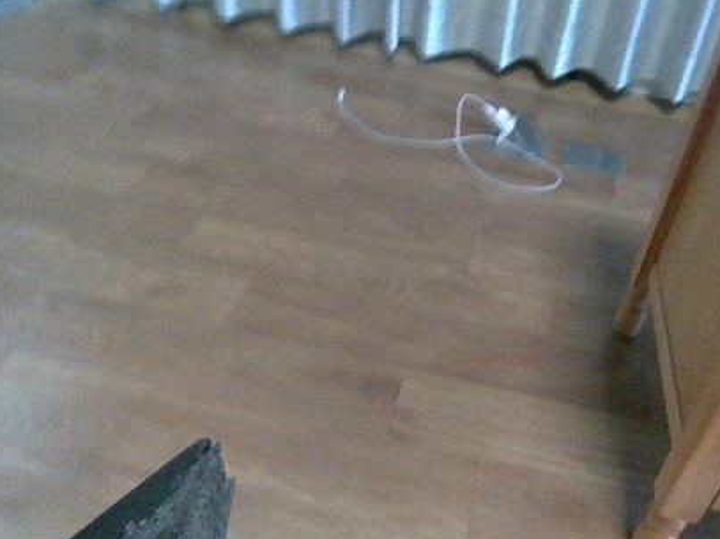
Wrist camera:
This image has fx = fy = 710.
1. Out of the spot at pixel (581, 481) and the spot at pixel (551, 36), which one is the farther away?
The spot at pixel (551, 36).
2. So is the spot at pixel (73, 98) further from the camera than 100 inches, would you say?
No.
3. Could you estimate how far the spot at pixel (683, 398) is from the camera?
24.4 inches.
4. Which is closest to the camera between the spot at pixel (68, 476) and the spot at pixel (248, 156)?
The spot at pixel (68, 476).
5. What's the depth to the spot at pixel (375, 373)?
33.5 inches.
